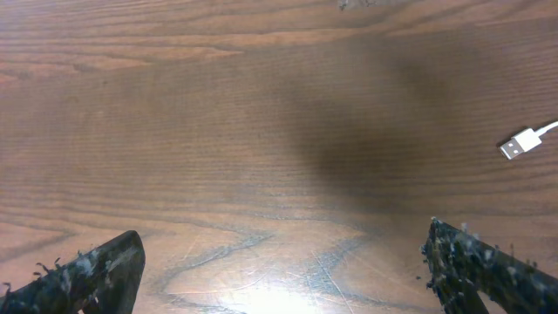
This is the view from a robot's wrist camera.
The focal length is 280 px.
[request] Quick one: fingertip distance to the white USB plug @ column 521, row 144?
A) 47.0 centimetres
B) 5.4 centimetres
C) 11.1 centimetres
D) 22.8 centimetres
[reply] D) 22.8 centimetres
